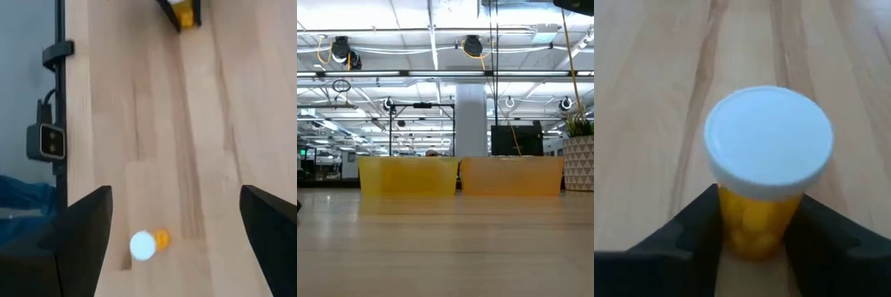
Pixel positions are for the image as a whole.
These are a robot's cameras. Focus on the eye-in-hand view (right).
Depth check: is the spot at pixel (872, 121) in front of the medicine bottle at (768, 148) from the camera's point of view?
No.
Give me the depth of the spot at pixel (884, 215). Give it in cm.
That's 10.4 centimetres.
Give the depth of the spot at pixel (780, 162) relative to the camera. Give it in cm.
Close to 5.2 centimetres.
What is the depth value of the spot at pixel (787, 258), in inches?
About 3.8 inches.
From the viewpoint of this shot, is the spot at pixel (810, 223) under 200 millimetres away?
Yes.
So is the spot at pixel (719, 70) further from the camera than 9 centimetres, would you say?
Yes.
